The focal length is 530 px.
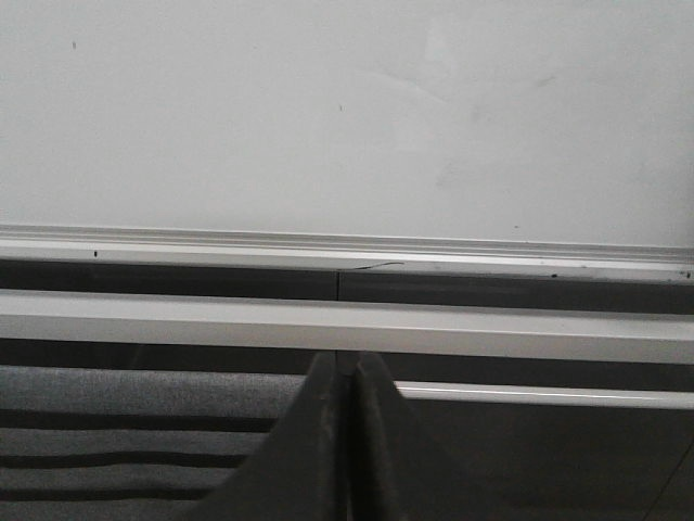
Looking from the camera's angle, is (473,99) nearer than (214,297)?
Yes

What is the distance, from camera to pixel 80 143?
227 mm

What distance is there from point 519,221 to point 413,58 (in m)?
0.092

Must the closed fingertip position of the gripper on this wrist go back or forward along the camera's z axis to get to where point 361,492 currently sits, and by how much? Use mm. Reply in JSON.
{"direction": "back", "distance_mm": 32}

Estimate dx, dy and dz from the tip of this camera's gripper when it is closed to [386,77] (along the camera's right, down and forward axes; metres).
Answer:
(0.015, -0.095, 0.090)

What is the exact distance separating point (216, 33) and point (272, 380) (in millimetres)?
200

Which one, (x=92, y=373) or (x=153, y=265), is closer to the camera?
(x=153, y=265)

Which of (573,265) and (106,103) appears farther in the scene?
(573,265)

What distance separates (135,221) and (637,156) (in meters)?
0.223

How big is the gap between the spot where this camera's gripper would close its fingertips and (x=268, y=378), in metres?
0.213

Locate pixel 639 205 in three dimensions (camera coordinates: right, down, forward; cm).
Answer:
(12.9, -1.5, 23.9)

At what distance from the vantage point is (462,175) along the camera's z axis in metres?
0.231

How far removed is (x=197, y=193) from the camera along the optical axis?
240 millimetres

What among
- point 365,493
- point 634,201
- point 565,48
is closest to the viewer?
point 365,493

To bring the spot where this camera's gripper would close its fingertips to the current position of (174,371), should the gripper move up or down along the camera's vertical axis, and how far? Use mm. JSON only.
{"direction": "down", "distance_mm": 45}

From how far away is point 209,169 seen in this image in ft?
0.763

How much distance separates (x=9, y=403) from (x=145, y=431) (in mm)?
82

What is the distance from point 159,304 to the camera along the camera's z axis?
28.6 cm

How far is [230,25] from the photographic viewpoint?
0.197 metres

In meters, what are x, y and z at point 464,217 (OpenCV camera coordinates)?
(0.053, -0.010, 0.244)

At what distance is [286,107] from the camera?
215 mm

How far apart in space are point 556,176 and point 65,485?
14.90 inches

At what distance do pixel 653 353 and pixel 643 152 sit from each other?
12.4 centimetres

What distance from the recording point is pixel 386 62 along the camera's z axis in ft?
0.666

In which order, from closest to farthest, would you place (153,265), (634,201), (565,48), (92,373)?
(565,48), (634,201), (153,265), (92,373)

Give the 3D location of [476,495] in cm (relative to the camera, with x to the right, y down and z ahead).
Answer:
(1.6, 3.1, 6.6)

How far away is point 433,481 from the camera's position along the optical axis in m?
0.069
